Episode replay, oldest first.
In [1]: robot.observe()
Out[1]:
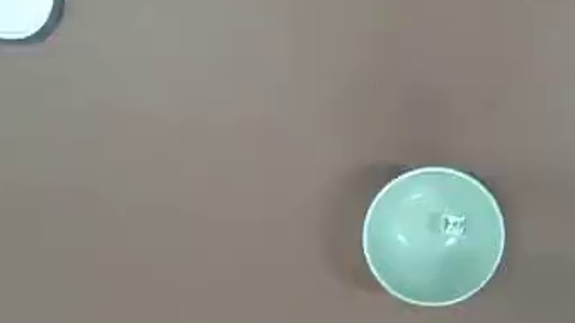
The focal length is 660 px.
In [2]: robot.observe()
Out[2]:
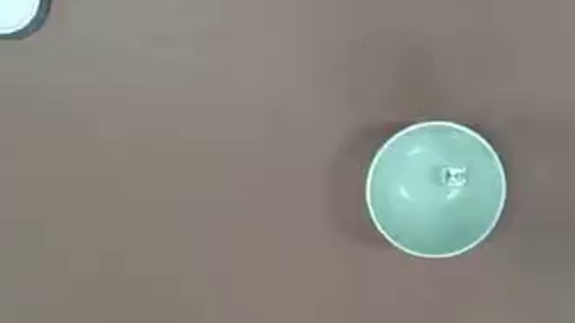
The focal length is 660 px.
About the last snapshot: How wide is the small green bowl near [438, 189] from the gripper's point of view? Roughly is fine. About 13 cm
